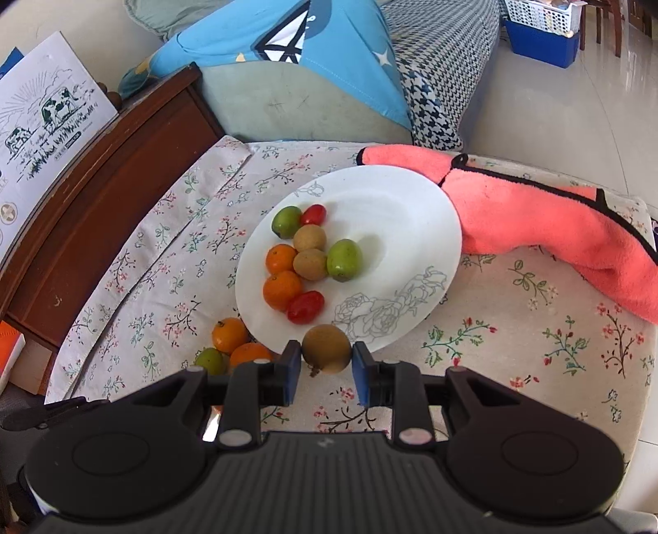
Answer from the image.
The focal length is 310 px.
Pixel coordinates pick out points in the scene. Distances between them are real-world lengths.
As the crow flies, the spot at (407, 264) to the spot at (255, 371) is seventeen centimetres.
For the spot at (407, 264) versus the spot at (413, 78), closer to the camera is the spot at (407, 264).
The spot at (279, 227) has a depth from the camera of twenty-nine centimetres.
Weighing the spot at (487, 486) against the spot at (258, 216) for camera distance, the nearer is the spot at (487, 486).
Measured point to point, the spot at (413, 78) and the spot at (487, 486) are forty-four centimetres apart.
